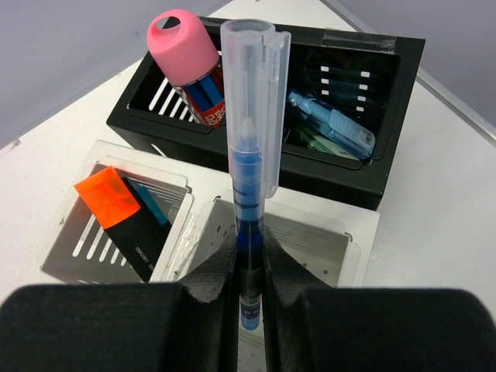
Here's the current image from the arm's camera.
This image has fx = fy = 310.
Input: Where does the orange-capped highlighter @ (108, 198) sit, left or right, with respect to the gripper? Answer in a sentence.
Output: It's left for the orange-capped highlighter @ (108, 198).
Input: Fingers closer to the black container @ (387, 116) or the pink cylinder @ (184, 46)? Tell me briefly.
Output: Nearer: the black container
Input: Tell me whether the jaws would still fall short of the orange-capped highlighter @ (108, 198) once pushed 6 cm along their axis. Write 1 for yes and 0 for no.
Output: 0
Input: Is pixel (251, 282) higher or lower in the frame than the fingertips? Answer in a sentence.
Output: In the frame, pixel (251, 282) appears lower than the fingertips.
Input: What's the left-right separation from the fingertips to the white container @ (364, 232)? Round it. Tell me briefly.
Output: About 5 cm right.
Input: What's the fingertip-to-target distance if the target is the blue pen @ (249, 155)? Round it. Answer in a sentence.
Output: I estimate 6 cm.
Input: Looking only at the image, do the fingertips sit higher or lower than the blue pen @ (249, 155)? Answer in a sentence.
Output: The fingertips are lower in the image.
